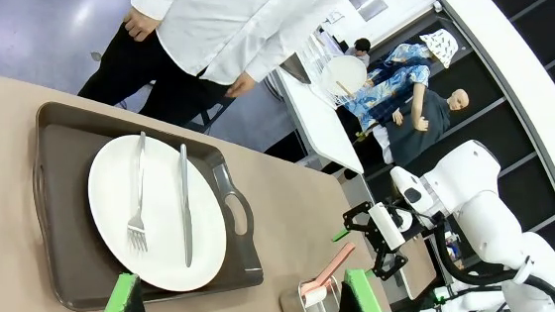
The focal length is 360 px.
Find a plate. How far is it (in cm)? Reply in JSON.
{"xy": [160, 265], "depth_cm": 48.4}
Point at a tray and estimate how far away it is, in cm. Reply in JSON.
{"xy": [84, 269], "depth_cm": 40.4}
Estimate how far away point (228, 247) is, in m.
0.634
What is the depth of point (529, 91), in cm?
304.3
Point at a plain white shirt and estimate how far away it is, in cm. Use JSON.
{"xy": [239, 2], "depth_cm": 77.1}
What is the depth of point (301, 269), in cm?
79.5
